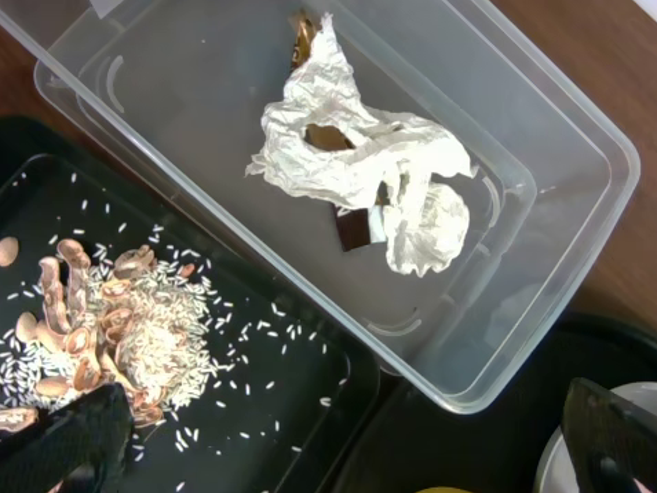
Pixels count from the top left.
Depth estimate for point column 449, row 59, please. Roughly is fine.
298 mm
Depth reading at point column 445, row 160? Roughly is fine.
275 mm
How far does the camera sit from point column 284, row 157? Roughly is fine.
286 mm
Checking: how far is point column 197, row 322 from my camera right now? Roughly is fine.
291 mm
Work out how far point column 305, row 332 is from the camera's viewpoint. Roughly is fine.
303 mm
